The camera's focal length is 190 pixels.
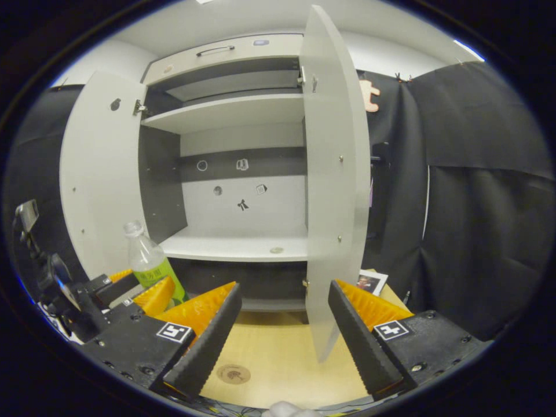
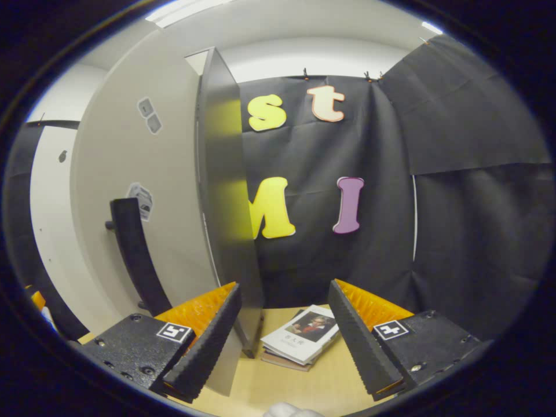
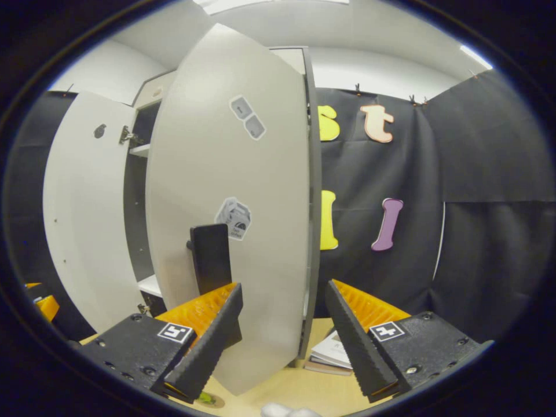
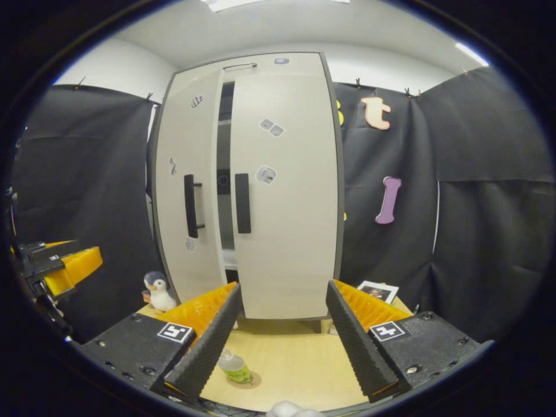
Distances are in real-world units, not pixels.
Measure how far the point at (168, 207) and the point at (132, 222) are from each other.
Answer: Around 78.6 centimetres.
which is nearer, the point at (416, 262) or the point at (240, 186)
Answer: The point at (240, 186).
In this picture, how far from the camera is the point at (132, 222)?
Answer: Around 88.8 centimetres.
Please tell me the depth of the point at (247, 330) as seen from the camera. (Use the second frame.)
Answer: Around 39.0 centimetres.
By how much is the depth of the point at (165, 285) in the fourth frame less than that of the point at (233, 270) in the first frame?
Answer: 16.9 centimetres.
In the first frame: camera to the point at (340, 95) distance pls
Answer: Around 14.8 centimetres.
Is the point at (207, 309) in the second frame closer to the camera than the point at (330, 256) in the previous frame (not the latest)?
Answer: Yes.
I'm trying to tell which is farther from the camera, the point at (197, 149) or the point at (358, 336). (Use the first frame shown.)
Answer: The point at (197, 149).
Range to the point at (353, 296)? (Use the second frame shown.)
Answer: Around 11.0 centimetres.
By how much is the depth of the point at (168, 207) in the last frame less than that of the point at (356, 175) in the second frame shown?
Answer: 37.5 centimetres.
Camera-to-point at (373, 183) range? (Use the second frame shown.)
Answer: Around 77.9 centimetres.
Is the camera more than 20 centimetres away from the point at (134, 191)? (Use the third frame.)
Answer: Yes.
